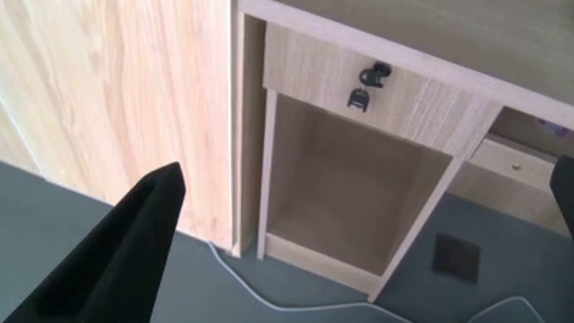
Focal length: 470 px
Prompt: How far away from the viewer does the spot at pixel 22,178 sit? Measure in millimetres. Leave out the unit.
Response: 1142

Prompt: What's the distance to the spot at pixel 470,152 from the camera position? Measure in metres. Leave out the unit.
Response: 0.580

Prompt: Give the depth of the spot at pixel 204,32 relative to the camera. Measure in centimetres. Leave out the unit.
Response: 57.6

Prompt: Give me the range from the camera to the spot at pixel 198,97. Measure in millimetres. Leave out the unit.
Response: 664

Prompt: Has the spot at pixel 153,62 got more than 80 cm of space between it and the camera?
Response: no

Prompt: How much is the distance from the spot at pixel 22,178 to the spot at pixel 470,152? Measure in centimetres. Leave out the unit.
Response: 101.5

